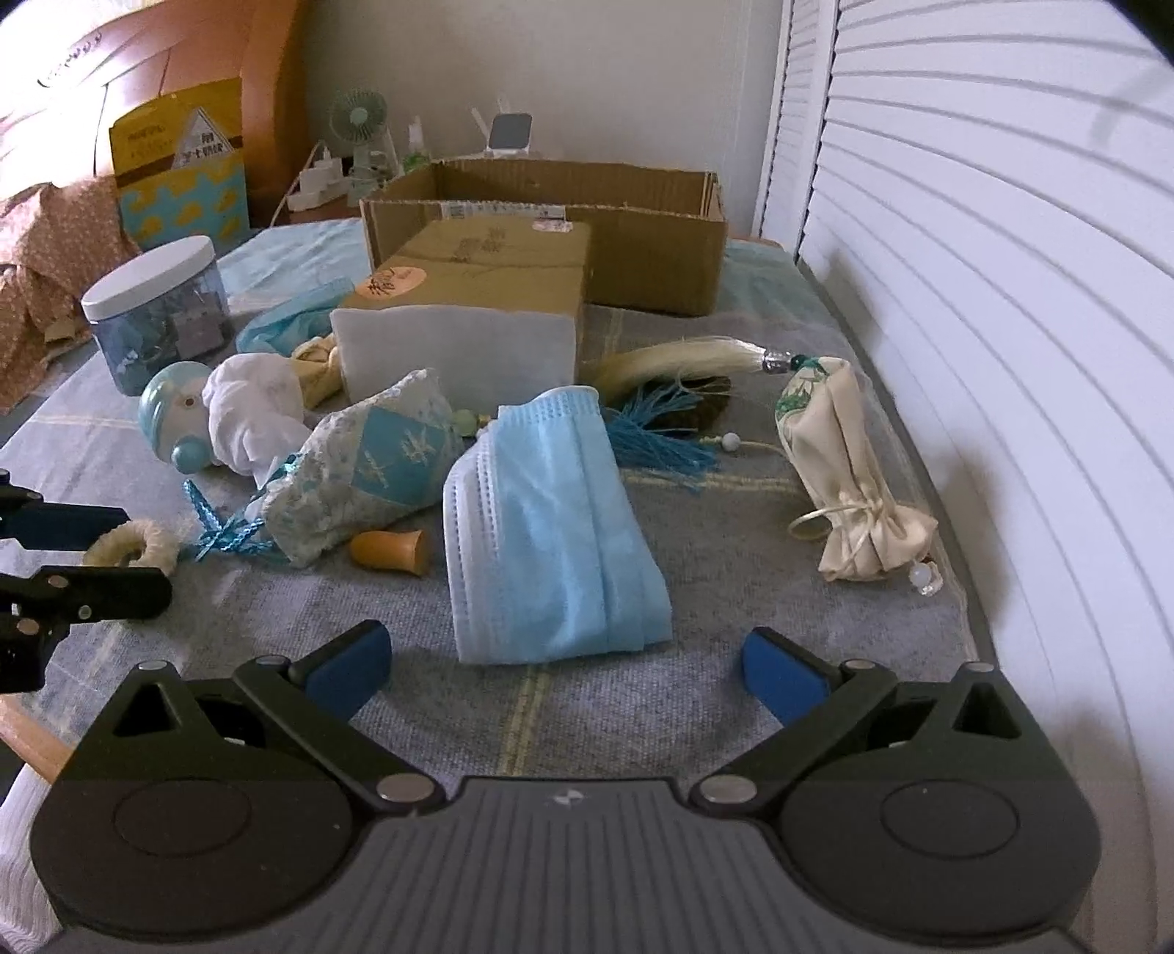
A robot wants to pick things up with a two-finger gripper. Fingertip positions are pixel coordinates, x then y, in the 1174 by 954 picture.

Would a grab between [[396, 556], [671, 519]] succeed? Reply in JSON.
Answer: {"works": true}

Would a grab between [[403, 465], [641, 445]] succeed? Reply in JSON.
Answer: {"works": false, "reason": "blocked"}

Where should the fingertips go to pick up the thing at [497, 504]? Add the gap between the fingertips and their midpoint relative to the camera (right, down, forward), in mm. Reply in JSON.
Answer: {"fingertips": [[419, 550], [654, 528]], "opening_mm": 75, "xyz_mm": [-9, 11, 172]}

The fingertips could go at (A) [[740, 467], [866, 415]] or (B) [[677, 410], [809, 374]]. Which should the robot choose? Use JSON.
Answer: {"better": "A", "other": "slips"}

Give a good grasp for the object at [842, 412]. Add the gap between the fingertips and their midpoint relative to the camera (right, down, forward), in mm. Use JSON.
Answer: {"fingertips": [[789, 512], [875, 433]], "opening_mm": 66, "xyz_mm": [91, -12, 168]}

